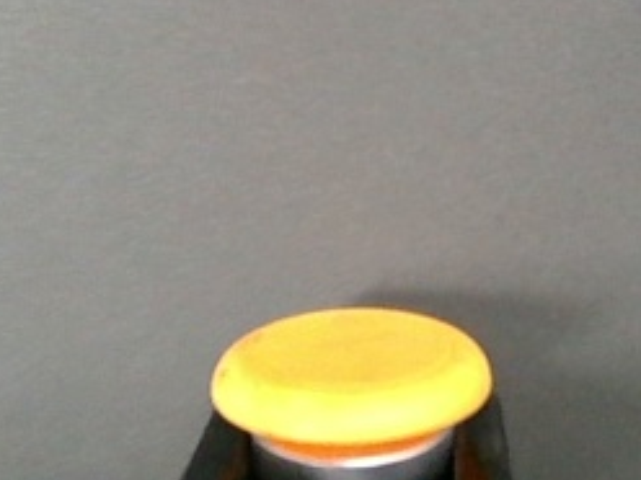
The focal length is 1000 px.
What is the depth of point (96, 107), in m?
0.168
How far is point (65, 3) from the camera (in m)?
0.166
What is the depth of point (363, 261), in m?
0.168
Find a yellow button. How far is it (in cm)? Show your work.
Pixel: (334, 380)
Edge pixels: (213, 380), (489, 380)
Span in pixels = 489 - 213 = 276 px
Real span: about 3.8 cm
Distance from the camera = focal length * real span / span in pixels = 1000 * 3.8 / 276 = 13.8 cm
